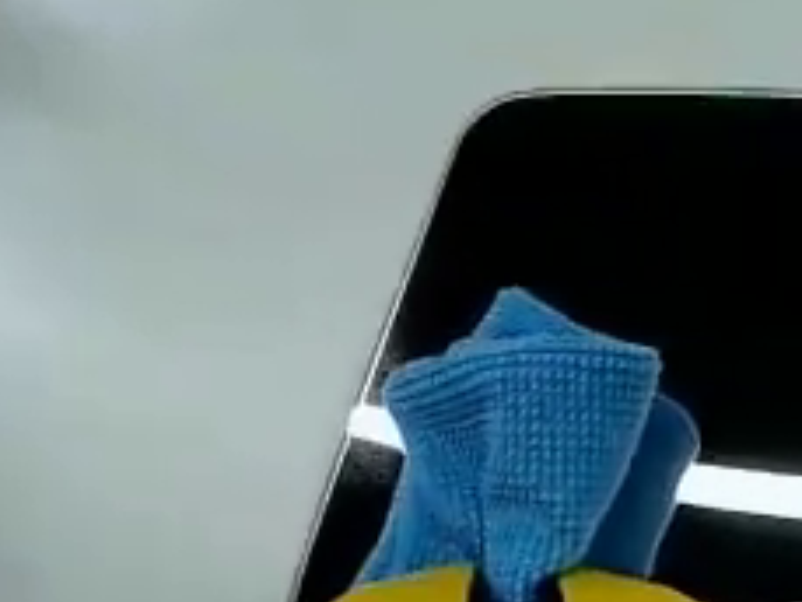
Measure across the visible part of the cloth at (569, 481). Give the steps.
Physical span: about 4.9 cm
Edges: (393, 417), (666, 516)
Apparent span = sqrt((666 - 393)^2 + (516 - 417)^2) = 290 px
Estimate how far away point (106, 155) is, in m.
0.296
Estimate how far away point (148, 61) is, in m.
0.328
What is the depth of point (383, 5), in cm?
26.5
